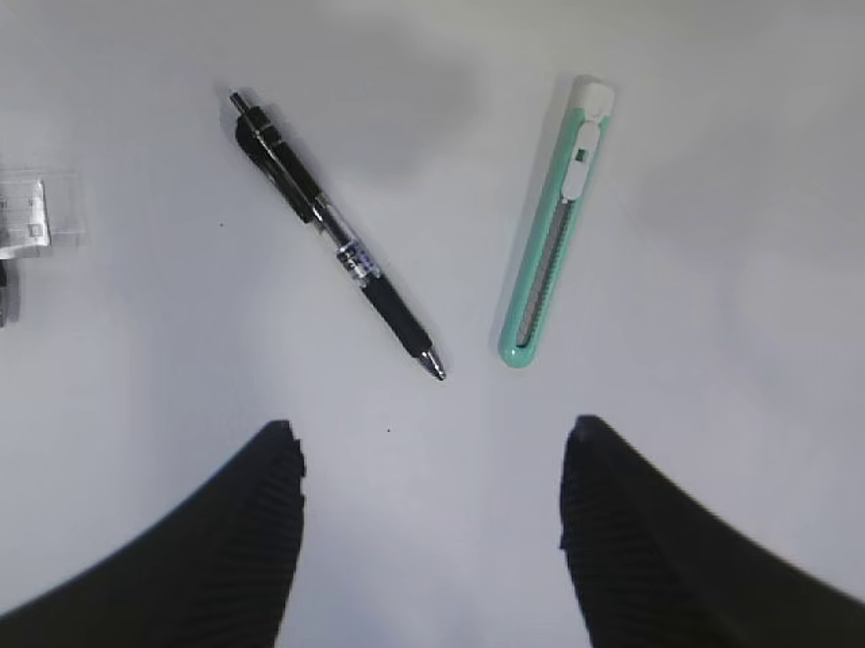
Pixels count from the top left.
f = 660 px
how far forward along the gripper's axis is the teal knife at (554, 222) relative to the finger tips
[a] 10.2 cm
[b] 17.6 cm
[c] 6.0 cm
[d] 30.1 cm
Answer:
b
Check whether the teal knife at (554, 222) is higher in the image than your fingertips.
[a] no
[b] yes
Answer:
b
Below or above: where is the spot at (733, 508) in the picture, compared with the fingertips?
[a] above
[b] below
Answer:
b
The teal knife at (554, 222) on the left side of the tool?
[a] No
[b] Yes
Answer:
a
